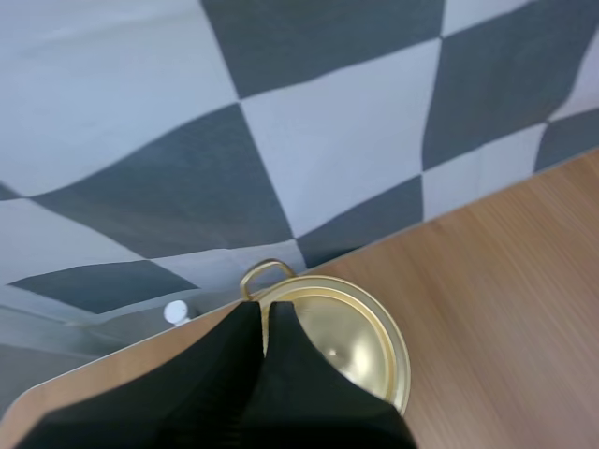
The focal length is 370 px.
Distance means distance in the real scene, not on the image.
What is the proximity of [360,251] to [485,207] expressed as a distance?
0.169 metres

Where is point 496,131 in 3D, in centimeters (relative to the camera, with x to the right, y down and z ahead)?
(19.7, -9.6, 37.4)

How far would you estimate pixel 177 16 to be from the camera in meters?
0.202

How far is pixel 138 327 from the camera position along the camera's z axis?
0.588 metres

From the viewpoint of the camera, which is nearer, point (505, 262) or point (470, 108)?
point (470, 108)

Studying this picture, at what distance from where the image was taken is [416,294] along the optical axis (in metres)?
0.425

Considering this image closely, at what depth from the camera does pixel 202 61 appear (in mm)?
227

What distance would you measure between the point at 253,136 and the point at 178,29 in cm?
9.5

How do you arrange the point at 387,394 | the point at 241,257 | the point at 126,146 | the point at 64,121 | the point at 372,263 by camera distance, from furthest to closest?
the point at 372,263 → the point at 241,257 → the point at 387,394 → the point at 126,146 → the point at 64,121

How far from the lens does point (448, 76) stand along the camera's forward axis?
29.8 cm

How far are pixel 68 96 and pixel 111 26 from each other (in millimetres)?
52

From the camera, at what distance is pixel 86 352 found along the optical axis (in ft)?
1.797

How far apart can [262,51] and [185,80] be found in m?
0.053

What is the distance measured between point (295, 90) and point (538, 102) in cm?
25.5

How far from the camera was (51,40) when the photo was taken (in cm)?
19.2

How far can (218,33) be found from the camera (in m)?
0.217

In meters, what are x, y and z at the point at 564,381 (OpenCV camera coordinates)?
(0.262, 0.160, 0.365)

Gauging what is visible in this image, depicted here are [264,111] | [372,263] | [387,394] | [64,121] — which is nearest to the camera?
[64,121]

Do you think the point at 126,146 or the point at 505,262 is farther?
the point at 505,262

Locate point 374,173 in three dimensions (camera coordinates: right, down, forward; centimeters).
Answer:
(6.8, -5.0, 36.3)

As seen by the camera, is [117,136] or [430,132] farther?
[430,132]

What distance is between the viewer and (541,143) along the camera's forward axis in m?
0.412

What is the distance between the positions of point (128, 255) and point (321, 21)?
284 millimetres
